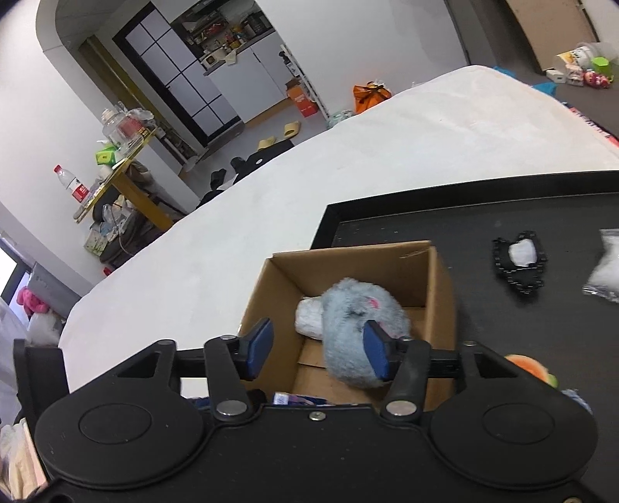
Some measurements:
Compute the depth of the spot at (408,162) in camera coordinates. 1.3 feet
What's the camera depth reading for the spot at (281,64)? 6.8 feet
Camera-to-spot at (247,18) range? 6.3 feet
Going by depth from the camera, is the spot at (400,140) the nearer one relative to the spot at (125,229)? yep
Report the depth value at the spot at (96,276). 4.3 feet
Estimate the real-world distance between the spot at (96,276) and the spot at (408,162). 5.6 feet
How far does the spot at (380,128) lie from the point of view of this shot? 1.7 feet
